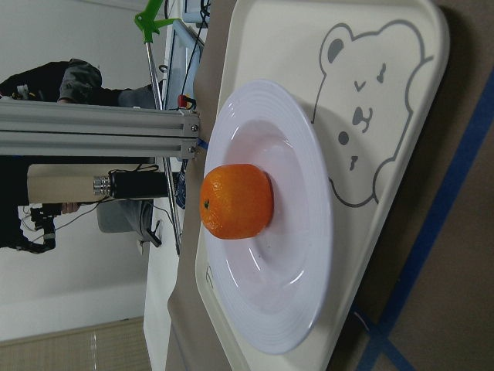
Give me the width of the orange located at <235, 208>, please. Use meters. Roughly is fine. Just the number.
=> 0.06
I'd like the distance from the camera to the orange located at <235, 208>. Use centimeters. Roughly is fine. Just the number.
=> 30
